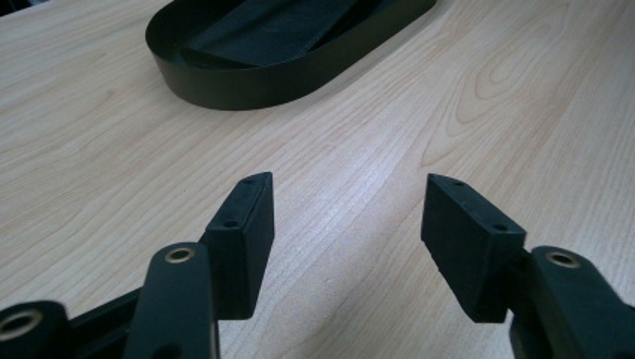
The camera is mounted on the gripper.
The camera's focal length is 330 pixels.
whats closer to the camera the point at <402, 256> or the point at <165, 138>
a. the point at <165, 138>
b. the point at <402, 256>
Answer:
b. the point at <402, 256>
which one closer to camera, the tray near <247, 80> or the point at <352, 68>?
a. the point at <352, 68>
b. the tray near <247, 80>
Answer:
b. the tray near <247, 80>
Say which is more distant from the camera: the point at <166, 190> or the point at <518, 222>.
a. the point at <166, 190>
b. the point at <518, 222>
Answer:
a. the point at <166, 190>
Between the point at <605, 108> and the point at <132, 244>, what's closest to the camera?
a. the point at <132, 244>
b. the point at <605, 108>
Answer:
a. the point at <132, 244>
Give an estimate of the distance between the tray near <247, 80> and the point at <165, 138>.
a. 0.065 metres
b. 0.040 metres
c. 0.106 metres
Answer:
a. 0.065 metres
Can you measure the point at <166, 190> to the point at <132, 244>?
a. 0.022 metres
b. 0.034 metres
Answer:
b. 0.034 metres
